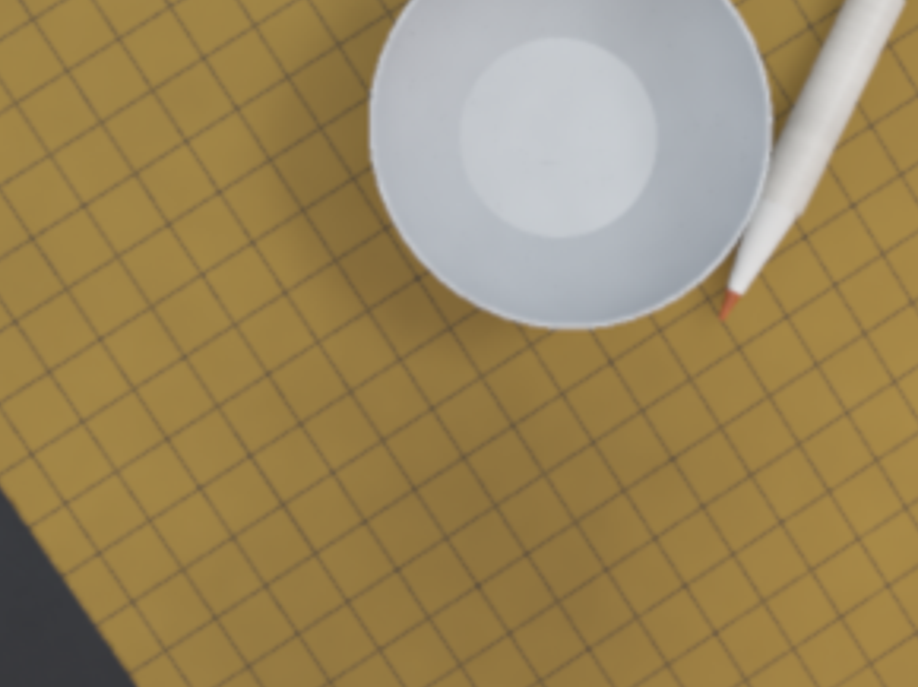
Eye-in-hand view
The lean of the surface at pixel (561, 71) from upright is 90°.
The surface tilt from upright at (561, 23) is 49°.
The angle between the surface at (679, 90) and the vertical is 45°.
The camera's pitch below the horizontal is 85°.
